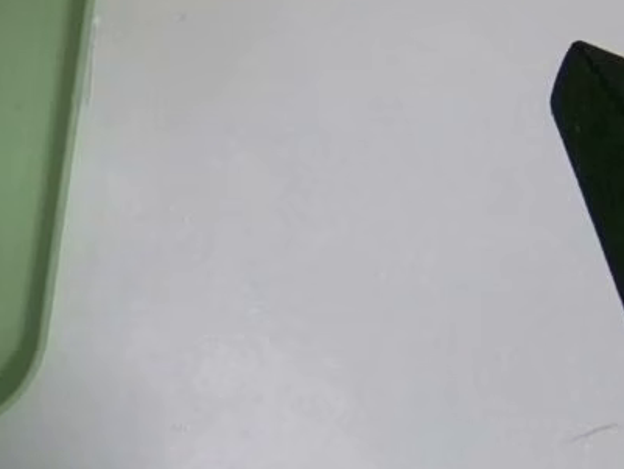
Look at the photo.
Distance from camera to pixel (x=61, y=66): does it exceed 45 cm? No.
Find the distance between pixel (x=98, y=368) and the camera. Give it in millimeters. Looks like 343 mm.
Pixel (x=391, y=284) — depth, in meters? About 0.372 m from the camera.
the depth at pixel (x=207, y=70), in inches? 13.6 in, roughly.
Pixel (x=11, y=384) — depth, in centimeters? Its depth is about 33.4 cm.
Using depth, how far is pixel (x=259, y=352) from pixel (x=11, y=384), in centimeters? Straight line: 8.5 cm.
